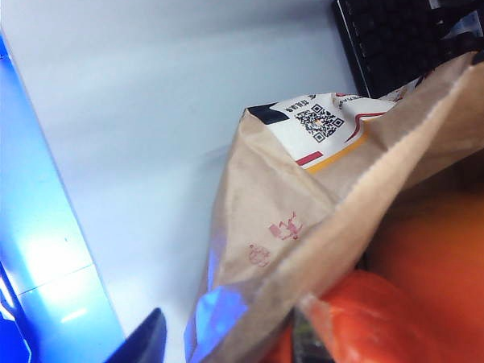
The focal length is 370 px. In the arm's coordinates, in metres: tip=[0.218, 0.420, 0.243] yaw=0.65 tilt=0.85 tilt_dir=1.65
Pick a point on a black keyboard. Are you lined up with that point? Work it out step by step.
Black keyboard: pixel (403, 33)
Where the gripper would land if lowered straight down: (105, 247)
Offset right in the picture ≈ 0.287 m
Offset up in the picture ≈ 0.233 m
Picture right, in the arm's axes = (cos(yaw), sin(yaw)) = (cos(0.65), sin(0.65)) = (0.796, 0.605)
Picture up, in the arm's axes = (-sin(yaw), cos(yaw)) = (-0.605, 0.796)
Move = offset right · picture right + offset up · picture up = 0.287 · (0.796, 0.605) + 0.233 · (-0.605, 0.796) = (0.087, 0.359) m
New position = tip + move = (0.218, 0.420) + (0.087, 0.359) = (0.305, 0.779) m
Length of the move = √(0.087² + 0.359²) = 0.369 m
Lined up (within 0.02 m)? 0.369 ≥ 0.02, so no
